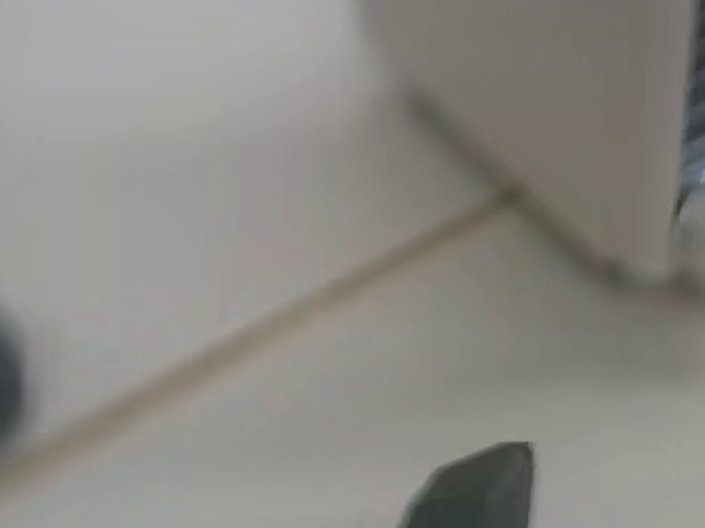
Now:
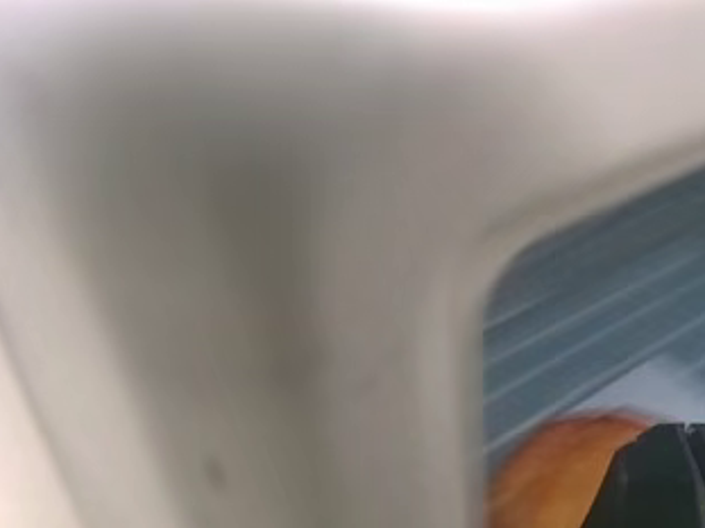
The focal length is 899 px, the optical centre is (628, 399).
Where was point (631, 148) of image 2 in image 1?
out of view
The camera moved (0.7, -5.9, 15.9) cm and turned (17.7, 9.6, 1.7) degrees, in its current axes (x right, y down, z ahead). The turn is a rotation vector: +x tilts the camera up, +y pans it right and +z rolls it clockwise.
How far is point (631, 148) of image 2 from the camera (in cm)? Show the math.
Same point in image 1: out of view, so can't triangulate
Depth by eye ≈ 6.3 cm
